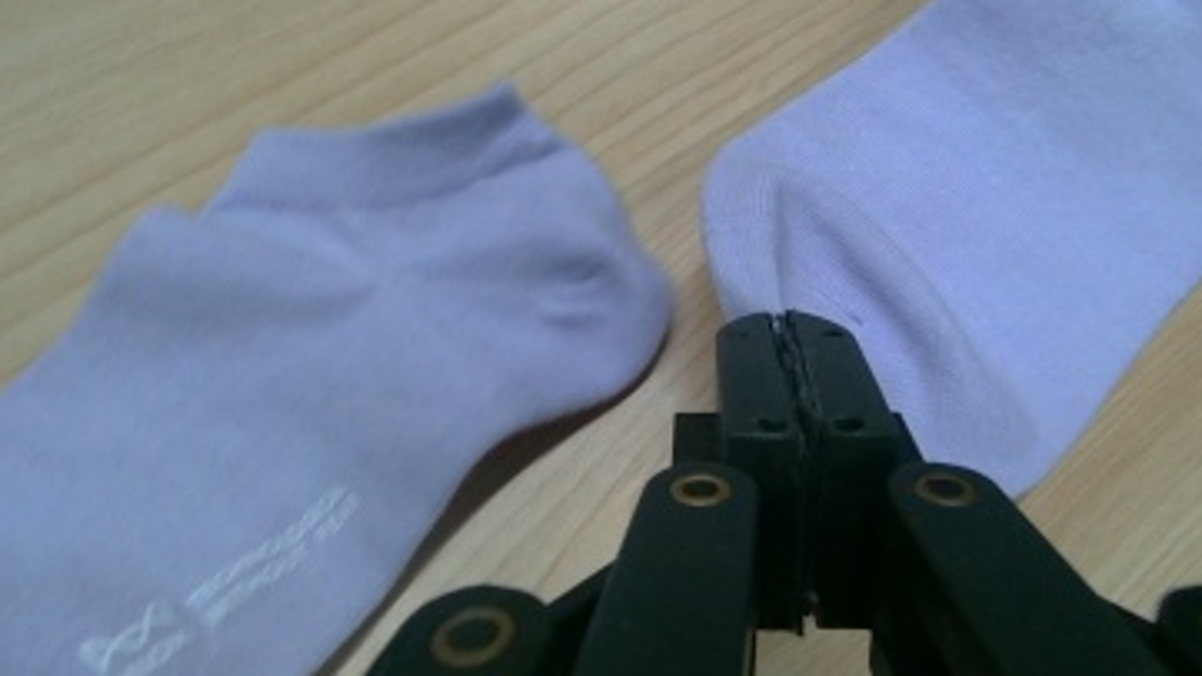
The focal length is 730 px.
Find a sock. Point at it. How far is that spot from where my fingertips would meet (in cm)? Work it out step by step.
Where the fingertips would meet: pixel (764, 381), depth: about 11.4 cm
Sock: pixel (401, 301), depth: about 14.2 cm
Forward = object depth - fingertip depth = 14.2 - 11.4 = 2.8 cm
Right of the fingertips: about -6.9 cm
Down from the fingertips: about -1.4 cm
Distance = sqrt(forward^2 + right^2 + down^2) = sqrt(2.8^2 + (-6.9)^2 + (-1.4)^2) = 7.6 cm
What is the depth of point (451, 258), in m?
0.15
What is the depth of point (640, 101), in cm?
17.1
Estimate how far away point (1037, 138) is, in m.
0.17
